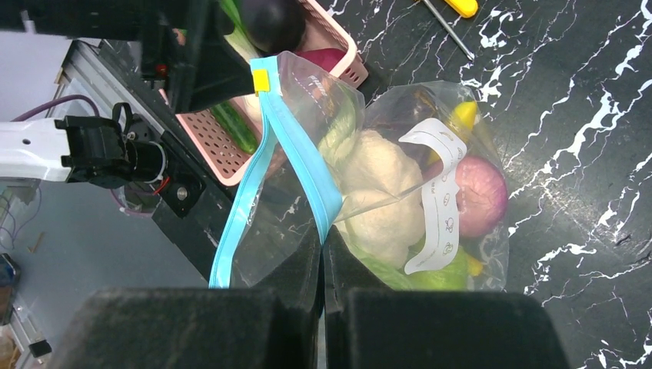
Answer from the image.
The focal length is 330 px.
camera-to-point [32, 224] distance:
67.8cm.
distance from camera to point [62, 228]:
63.7cm.
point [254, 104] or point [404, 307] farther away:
Point [254, 104].
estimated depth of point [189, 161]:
51.3cm.
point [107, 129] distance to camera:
42.0cm.
